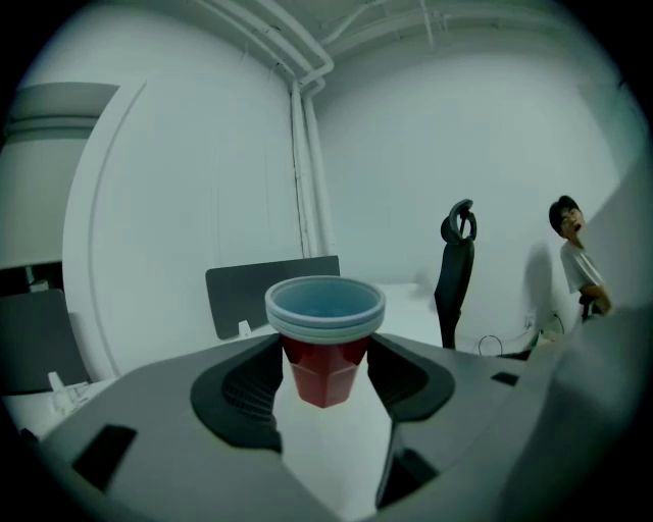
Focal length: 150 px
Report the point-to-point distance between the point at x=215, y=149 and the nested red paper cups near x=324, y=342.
86.6 cm

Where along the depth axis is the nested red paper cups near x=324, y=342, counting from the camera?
6.4 cm

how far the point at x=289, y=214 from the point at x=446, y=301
89.5 cm

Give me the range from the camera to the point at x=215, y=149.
52.1 cm

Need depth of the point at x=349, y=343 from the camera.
7.0 cm

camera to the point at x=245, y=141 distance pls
65.4 cm

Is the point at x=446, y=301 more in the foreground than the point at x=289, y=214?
yes

